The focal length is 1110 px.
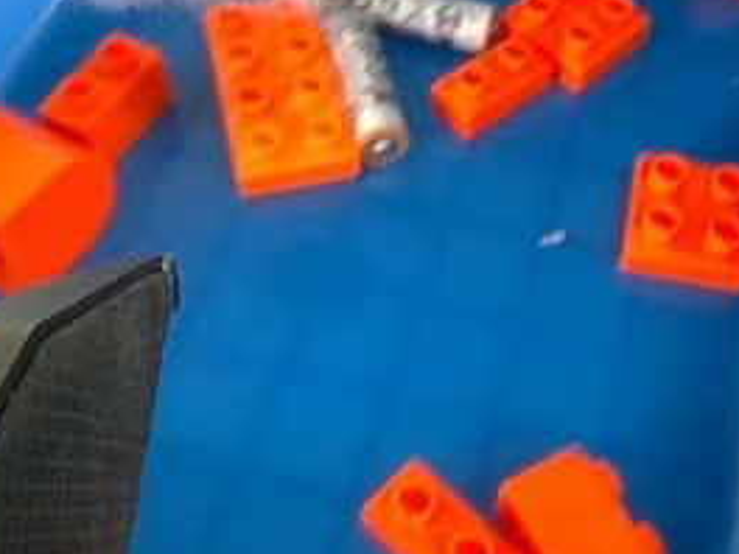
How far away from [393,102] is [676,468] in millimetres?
112

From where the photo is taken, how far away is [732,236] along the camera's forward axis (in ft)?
0.83

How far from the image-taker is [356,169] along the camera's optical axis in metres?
0.28

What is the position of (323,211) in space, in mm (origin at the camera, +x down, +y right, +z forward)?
(-16, -11, 273)

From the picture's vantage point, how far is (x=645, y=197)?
0.854ft

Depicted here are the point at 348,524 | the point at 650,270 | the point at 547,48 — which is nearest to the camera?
the point at 348,524

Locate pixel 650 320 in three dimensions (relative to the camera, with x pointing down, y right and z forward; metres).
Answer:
(0.010, 0.065, 0.252)

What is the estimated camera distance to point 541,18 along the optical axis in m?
0.29

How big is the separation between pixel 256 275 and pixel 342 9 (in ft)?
0.26

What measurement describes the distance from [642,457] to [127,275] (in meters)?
0.16

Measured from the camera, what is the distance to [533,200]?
27.3 centimetres

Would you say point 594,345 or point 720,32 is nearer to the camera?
point 594,345

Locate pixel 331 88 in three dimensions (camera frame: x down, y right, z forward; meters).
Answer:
(-0.048, -0.010, 0.282)

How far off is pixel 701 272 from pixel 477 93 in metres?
0.07

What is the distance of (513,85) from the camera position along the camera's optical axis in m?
0.28

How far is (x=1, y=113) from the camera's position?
0.26 meters

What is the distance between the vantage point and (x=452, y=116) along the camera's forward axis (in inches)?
11.19

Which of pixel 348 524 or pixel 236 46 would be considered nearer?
pixel 348 524

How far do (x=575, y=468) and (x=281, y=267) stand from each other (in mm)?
87

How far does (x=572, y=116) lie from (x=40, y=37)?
14.6 centimetres

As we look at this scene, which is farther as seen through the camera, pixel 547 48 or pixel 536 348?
pixel 547 48

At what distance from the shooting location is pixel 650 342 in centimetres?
24.9

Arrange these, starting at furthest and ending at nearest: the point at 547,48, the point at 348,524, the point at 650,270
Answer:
the point at 547,48 > the point at 650,270 > the point at 348,524
